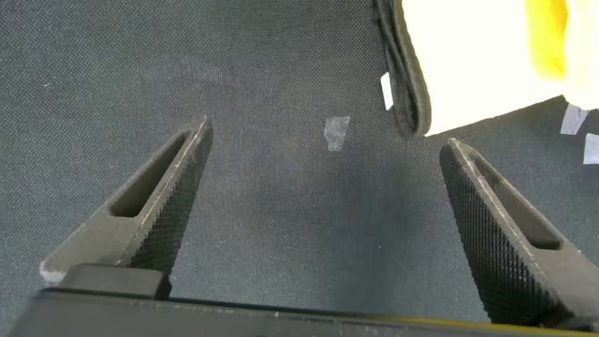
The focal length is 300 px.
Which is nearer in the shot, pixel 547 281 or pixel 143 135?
pixel 547 281

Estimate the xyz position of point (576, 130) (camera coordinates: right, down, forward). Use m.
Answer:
(0.240, -0.031, 0.254)

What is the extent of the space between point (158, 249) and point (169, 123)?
142 mm

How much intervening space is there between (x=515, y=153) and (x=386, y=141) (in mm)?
116

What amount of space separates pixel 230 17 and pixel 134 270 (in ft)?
0.602

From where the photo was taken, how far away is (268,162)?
0.220 m

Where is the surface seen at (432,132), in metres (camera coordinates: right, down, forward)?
(0.103, -0.026, 0.224)

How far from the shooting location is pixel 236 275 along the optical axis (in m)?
0.229

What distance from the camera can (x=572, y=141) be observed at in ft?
0.840

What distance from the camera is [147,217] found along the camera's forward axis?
0.078 m

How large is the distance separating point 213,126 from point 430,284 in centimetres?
22.2

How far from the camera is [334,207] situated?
9.20 inches

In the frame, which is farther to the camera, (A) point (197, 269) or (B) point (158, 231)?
(A) point (197, 269)

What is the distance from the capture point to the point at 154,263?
8.0 centimetres

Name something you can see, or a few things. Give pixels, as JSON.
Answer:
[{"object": "yellow towel", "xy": [547, 38]}]

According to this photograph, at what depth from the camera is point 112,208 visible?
8.1 cm

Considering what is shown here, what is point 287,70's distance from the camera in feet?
0.694
